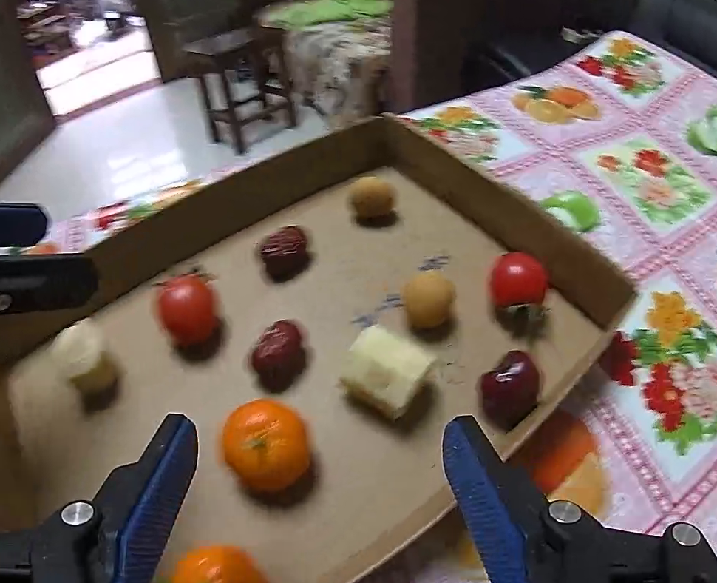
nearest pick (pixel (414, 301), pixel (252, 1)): pixel (414, 301)
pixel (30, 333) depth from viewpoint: 0.21 m
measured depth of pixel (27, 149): 2.14 m
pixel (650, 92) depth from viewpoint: 0.35 m
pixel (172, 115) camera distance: 2.23 m
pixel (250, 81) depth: 2.36 m
